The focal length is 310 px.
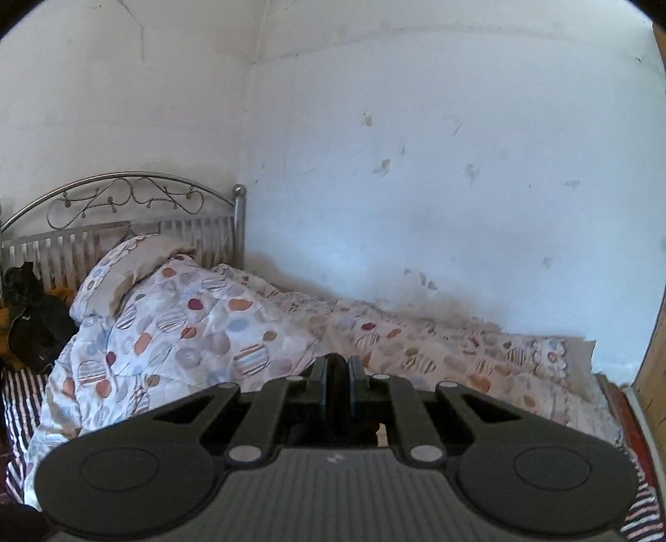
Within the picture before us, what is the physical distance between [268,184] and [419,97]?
3.276ft

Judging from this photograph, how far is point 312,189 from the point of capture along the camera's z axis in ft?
5.164

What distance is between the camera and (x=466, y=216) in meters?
1.196

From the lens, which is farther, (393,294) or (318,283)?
(318,283)

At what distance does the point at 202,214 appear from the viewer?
1.655m

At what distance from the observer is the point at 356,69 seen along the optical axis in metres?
1.278

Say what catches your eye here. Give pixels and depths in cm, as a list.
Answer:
- white wall [416, 166]: 126.1 cm
- patterned quilt [200, 329]: 70.2 cm
- pillow [121, 271]: 78.5 cm
- metal headboard [125, 208]: 123.0 cm

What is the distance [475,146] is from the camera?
110.0cm

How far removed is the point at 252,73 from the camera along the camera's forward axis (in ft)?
5.316

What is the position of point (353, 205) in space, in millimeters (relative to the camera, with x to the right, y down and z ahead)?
(82, -413, 1470)

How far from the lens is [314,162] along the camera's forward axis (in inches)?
60.34

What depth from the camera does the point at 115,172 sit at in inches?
44.54

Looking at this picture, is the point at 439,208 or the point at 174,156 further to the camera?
the point at 174,156

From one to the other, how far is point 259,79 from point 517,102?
59.97 inches

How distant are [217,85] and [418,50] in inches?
46.16

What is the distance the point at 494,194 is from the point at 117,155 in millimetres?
1739

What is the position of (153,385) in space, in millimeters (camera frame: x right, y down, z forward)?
(-389, 202, 550)

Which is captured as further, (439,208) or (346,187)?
(346,187)
